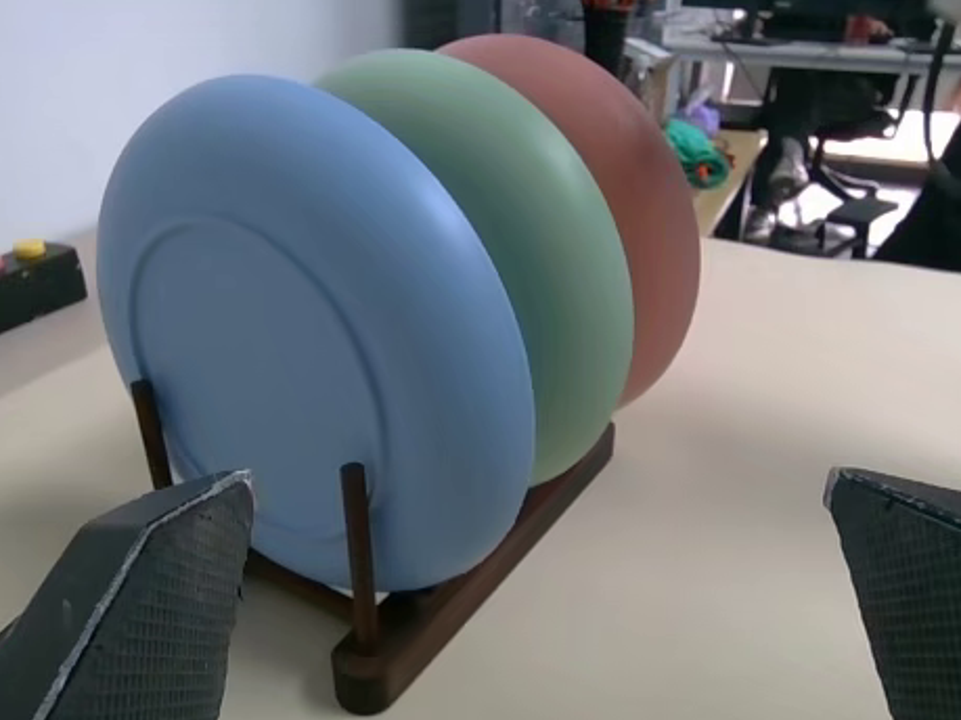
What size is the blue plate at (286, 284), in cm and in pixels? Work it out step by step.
Real span ≈ 18.1 cm
Endpoints: (180, 96), (452, 575)
Apparent span = √((452 - 180)² + (575 - 96)²) = 551 px
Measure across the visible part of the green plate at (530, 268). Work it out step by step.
Real span ≈ 15.1 cm
Endpoints: (412, 51), (610, 415)
Apparent span = √((610 - 412)² + (415 - 51)²) = 414 px
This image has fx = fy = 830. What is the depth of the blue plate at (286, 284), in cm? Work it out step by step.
Depth = focal length · real span / apparent span = 830 · 18.1 / 551 = 27.3 cm
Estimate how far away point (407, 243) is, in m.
0.233
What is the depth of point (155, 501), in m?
0.086
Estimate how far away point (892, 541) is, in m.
0.088
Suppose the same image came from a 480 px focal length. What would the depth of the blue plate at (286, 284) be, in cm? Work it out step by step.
Depth = focal length · real span / apparent span = 480 · 18.1 / 551 = 15.8 cm
